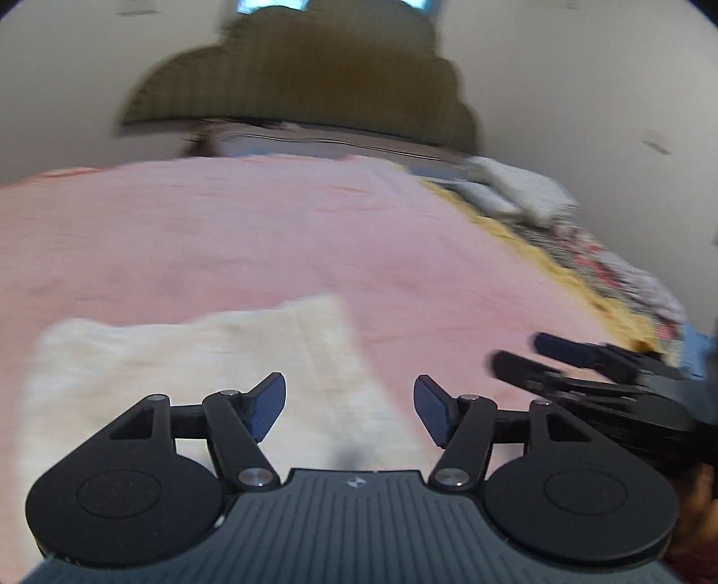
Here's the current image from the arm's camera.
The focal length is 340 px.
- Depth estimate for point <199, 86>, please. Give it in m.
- 1.050 m
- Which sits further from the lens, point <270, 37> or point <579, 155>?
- point <579, 155>
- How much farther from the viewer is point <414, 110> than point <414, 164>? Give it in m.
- 0.344 m
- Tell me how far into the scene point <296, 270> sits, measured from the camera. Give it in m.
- 0.399 m
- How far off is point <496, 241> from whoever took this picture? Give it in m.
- 0.678 m
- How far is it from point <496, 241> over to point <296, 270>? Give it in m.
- 0.480 m
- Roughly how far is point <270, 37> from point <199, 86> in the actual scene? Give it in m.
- 0.365 m
